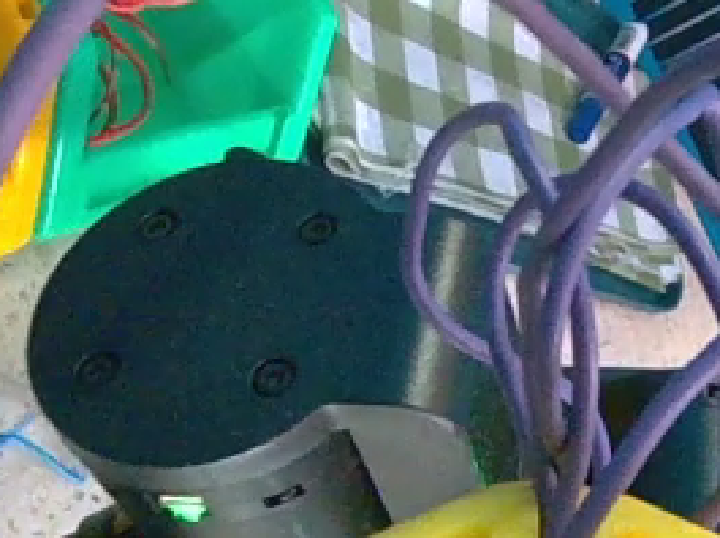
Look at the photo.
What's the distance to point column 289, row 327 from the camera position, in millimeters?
About 162 mm.
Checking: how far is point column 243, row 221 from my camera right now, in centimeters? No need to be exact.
About 18 cm.
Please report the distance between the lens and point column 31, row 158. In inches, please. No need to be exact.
About 13 in.
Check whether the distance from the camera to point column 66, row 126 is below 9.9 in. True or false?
False.
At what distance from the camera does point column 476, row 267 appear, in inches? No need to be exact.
About 6 in.
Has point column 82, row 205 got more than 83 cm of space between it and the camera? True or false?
False.
